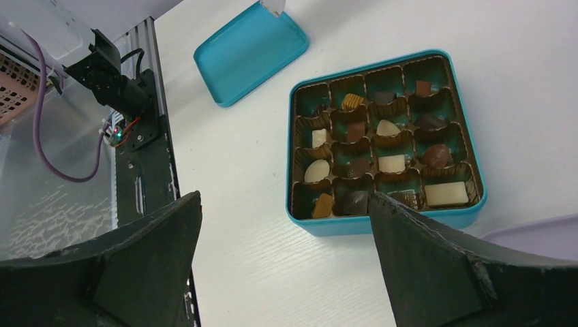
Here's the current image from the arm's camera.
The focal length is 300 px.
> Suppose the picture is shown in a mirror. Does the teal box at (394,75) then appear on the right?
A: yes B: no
B
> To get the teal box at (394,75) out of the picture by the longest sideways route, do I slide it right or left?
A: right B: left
B
